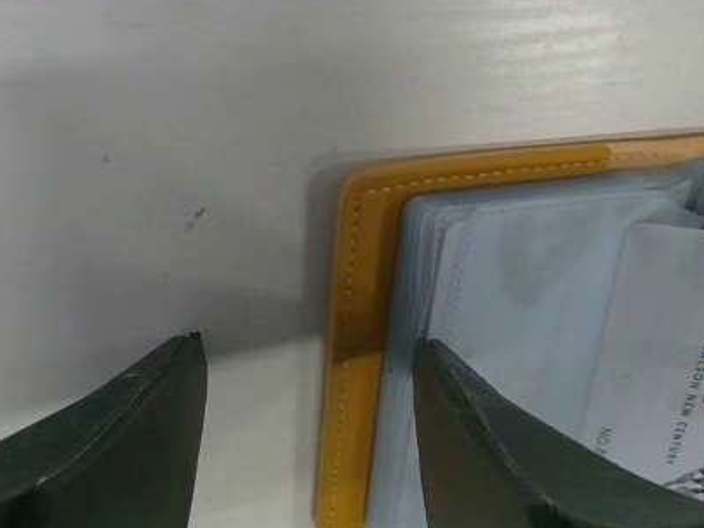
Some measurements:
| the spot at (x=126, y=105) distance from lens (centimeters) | 12.0 |
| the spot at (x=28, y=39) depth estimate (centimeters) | 11.0 |
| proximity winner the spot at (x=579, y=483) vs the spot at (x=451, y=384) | spot at (x=579, y=483) |
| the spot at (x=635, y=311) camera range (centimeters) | 16.7 |
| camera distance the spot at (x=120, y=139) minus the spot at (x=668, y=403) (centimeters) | -5.2 |
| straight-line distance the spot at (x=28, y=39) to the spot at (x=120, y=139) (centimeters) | 2.1 |
